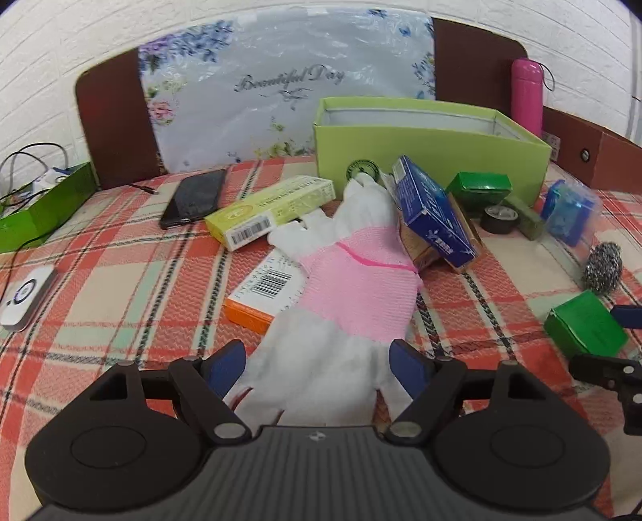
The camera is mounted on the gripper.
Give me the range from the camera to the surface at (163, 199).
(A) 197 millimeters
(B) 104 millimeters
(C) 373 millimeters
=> C
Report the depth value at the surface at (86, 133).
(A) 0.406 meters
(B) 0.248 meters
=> A
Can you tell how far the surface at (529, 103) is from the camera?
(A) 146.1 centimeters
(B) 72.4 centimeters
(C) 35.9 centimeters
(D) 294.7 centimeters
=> C
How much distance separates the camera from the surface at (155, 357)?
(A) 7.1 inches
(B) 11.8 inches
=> A
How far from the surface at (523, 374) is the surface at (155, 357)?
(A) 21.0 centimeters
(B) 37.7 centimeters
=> A
